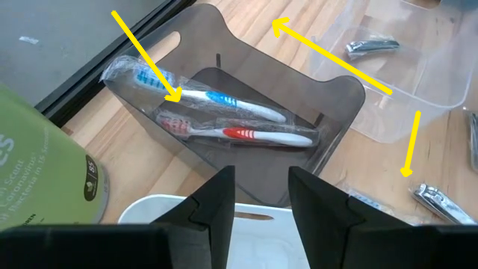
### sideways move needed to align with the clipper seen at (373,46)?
6.7 in right

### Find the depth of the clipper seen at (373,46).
12.9 in

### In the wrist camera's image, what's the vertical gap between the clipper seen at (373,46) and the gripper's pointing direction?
2.3 in up

